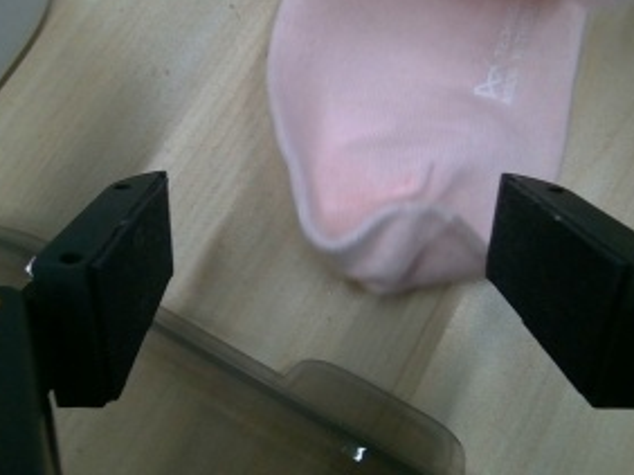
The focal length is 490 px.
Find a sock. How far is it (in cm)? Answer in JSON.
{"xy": [423, 50], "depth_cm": 13.2}
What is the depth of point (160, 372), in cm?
11.2
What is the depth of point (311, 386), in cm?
11.2
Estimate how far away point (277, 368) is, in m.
0.113
